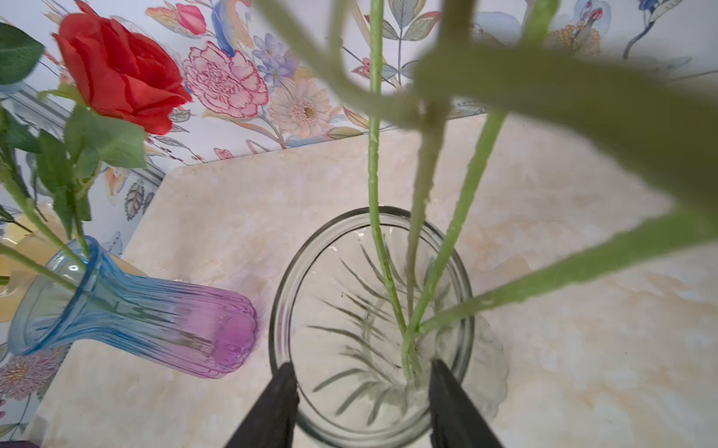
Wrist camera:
(1) Is the spot at (359, 43) or is the spot at (76, 278) the farther one from the camera?
Solution: spot at (359, 43)
(2) Is the spot at (47, 3) or is the spot at (580, 403) the farther one from the camera?
Solution: spot at (47, 3)
(3) Is the spot at (113, 192) or is the spot at (332, 143) the farther one from the camera?
Solution: spot at (113, 192)
(4) What depth does the camera see the spot at (227, 360) at, in inches?
Solution: 15.8
(5) Find the real distance, not the image one, between the spot at (332, 143) and the spot at (47, 3). Report lengths in inches.
Solution: 17.1
